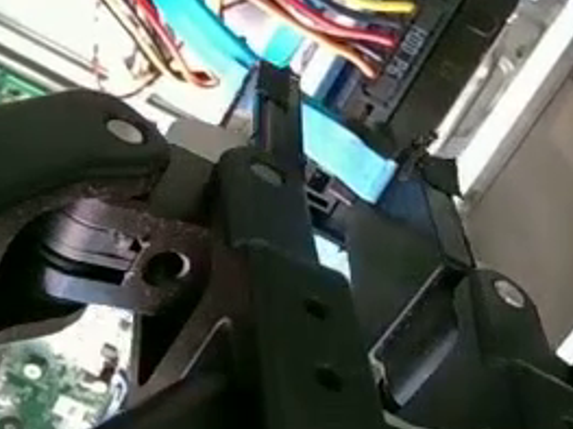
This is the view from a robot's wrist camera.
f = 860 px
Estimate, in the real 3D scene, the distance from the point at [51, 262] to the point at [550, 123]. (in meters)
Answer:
0.261 m.
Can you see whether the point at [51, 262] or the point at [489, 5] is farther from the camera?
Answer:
The point at [489, 5].
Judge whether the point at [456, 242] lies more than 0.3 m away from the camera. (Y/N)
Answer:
N.
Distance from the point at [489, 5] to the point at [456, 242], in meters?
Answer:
0.064 m.
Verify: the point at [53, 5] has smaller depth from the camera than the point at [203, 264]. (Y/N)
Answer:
N.
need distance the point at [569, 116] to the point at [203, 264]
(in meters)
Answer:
0.234 m.
